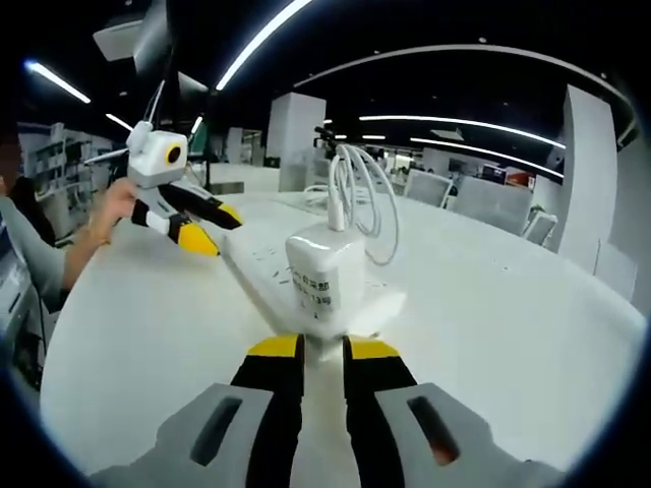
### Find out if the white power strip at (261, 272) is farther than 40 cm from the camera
Nope

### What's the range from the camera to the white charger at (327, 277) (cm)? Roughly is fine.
11

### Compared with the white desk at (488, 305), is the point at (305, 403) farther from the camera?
Nope

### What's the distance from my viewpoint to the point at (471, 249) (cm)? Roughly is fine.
40

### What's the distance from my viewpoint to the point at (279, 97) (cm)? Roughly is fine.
415

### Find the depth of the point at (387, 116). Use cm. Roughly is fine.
412

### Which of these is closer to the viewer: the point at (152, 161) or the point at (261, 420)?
point at (261, 420)

